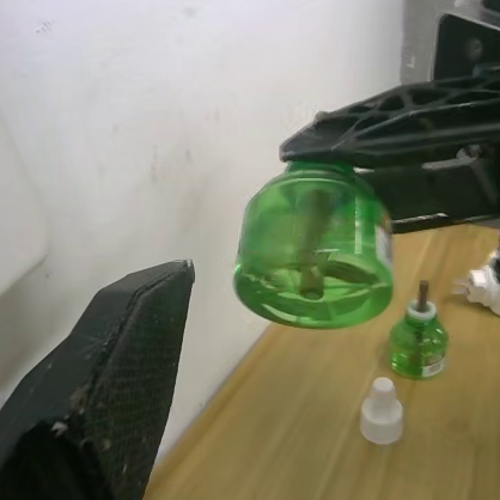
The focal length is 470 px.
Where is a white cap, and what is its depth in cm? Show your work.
Position in the image: (379, 412)
Edge pixels: (381, 377), (381, 444)
Span in pixels = 444 − 377 = 67 px
Physical span ≈ 4.1 cm
Depth = focal length × physical span ÷ span in pixels = 470 × 4.1 ÷ 67 = 28.8 cm
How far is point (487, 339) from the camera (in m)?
0.360
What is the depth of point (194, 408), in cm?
30.5
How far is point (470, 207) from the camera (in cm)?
15.3
